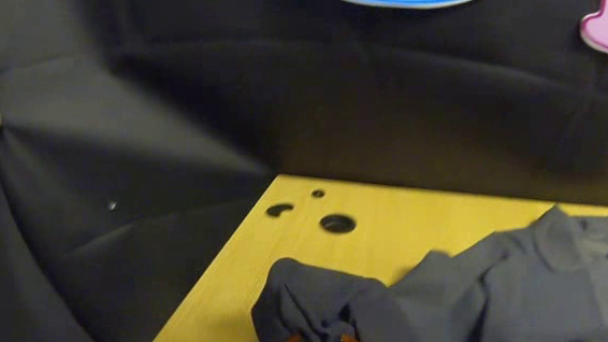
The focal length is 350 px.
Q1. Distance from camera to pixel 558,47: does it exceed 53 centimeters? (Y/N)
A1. N

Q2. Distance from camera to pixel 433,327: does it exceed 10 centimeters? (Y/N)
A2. Y

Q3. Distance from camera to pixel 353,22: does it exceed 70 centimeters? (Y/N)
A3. N

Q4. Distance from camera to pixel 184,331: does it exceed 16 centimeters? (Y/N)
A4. Y

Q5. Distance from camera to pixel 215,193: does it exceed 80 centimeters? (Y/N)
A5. N

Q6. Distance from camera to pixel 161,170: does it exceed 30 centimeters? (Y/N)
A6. Y

